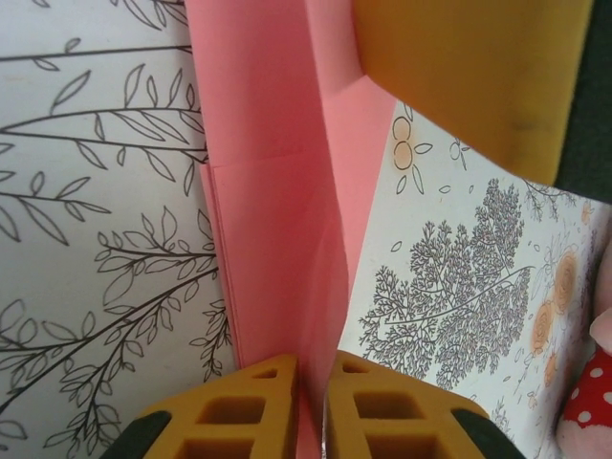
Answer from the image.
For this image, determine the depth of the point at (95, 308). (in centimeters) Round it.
Around 7 centimeters.
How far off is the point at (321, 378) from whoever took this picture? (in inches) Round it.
Around 3 inches.
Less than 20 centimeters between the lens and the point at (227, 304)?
Yes.
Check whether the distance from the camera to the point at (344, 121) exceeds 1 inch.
Yes.
